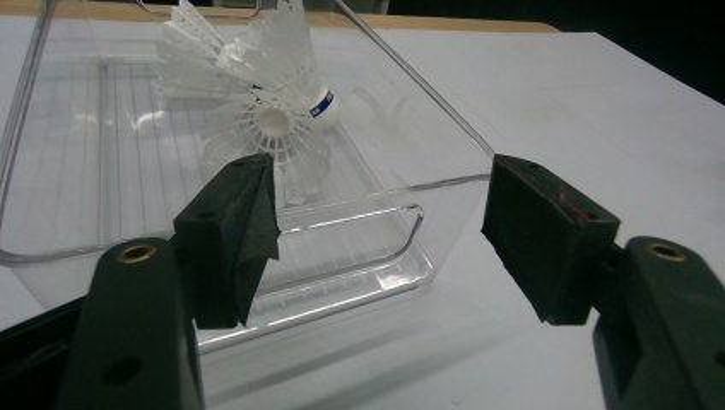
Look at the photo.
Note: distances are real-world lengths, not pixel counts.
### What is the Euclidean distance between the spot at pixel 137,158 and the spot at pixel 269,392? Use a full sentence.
The Euclidean distance from the spot at pixel 137,158 to the spot at pixel 269,392 measures 15.7 centimetres.

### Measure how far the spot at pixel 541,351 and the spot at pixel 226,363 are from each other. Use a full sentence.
In the real scene, the spot at pixel 541,351 and the spot at pixel 226,363 are separated by 14.4 centimetres, point to point.

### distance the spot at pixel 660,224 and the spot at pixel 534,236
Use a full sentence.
Going straight from the spot at pixel 660,224 to the spot at pixel 534,236 covers 26.0 centimetres.

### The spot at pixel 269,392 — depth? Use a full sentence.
The camera sees the spot at pixel 269,392 at a depth of 14.1 centimetres.

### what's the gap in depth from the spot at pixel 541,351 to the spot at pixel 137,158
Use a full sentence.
The spot at pixel 137,158 is more remote from the camera than the spot at pixel 541,351 by 3.8 centimetres.

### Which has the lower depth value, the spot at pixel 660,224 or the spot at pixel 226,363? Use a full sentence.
Between the spot at pixel 660,224 and the spot at pixel 226,363, the one more in the foreground is the spot at pixel 226,363.

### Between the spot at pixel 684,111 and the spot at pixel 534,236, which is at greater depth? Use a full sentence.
For the spot at pixel 684,111 versus the spot at pixel 534,236, the deeper object is the spot at pixel 684,111.

